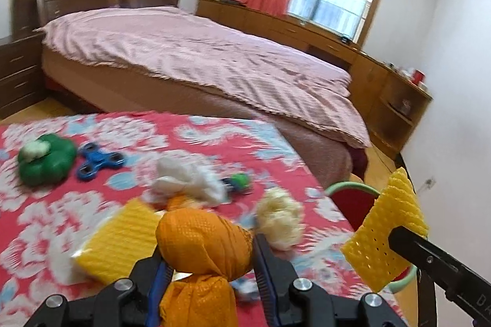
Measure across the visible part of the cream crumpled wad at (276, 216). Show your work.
Actual span ≈ 6.4 cm
Edge pixels: (258, 201), (301, 238)
Span in the image = √((301 - 258)² + (238 - 201)²) = 57 px
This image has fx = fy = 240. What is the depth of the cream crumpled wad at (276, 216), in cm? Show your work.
Depth = focal length × actual span / span in the image = 240 × 6.4 / 57 = 26.9 cm
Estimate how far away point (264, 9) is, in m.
2.643
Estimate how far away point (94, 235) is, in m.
0.186
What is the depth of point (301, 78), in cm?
106.1
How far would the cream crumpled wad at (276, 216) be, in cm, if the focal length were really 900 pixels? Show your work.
Depth = focal length × actual span / span in the image = 900 × 6.4 / 57 = 101.1 cm
